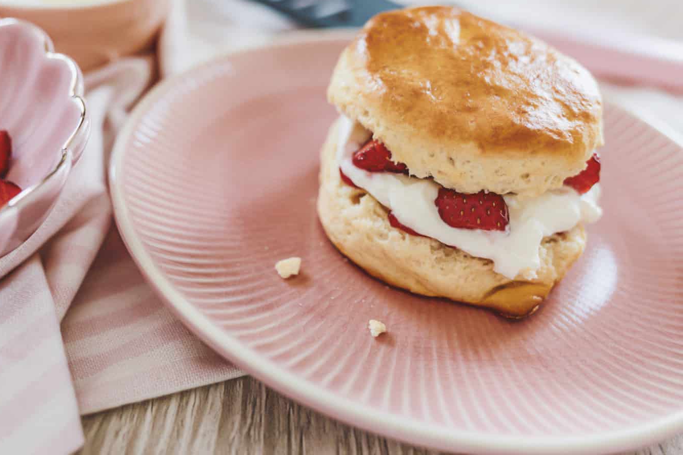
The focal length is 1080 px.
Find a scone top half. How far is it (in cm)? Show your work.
Position in the image: (469, 100)
Edge pixels: (340, 58), (601, 143)
Span in pixels = √((601 - 340)² + (143 - 58)²) = 274 px
Real span ≈ 6.6 cm
Distance = focal length · real span / span in pixels = 1080 · 6.6 / 274 = 26.0 cm
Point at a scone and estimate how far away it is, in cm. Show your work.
Position in the image: (460, 159)
Edge pixels: (387, 12), (535, 309)
Span in pixels = √((535 - 387)² + (309 - 12)²) = 332 px
Real span ≈ 8.0 cm
Distance = focal length · real span / span in pixels = 1080 · 8.0 / 332 = 26.0 cm
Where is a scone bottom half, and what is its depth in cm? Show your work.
Position in the image: (432, 254)
Edge pixels: (318, 210), (548, 293)
Span in pixels = √((548 - 318)² + (293 - 210)²) = 245 px
Real span ≈ 5.9 cm
Distance = focal length · real span / span in pixels = 1080 · 5.9 / 245 = 26.0 cm
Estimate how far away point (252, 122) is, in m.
0.316
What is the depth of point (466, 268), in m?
0.258
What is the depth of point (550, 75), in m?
0.268
